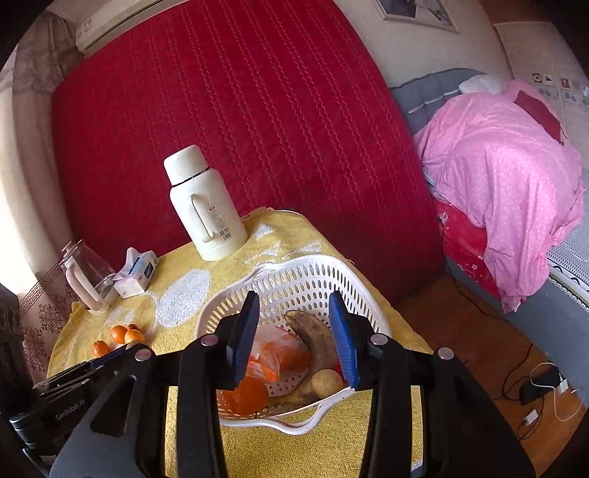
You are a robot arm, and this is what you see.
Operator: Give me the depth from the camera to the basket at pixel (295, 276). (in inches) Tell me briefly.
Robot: 10.2 inches.
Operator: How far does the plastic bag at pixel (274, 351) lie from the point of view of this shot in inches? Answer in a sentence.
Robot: The plastic bag at pixel (274, 351) sits about 6.9 inches away.
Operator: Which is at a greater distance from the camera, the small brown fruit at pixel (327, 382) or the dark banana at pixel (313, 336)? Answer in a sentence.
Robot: The dark banana is further away.
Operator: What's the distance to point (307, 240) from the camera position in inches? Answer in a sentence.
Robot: It's about 17.0 inches away.
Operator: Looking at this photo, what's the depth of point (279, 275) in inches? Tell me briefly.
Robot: About 10.1 inches from the camera.
